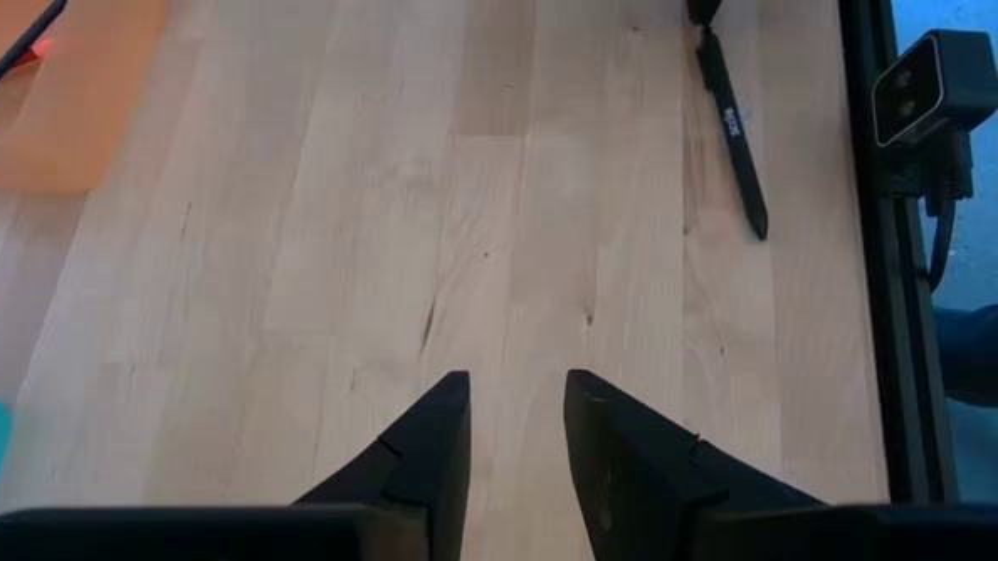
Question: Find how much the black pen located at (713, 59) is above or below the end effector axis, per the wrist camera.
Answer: Up by 0.086 m

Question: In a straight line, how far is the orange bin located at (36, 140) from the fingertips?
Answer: Roughly 0.345 m

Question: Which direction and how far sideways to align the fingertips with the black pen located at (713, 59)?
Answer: Right by 0.143 m

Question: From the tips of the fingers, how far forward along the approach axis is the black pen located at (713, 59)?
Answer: Roughly 0.272 m

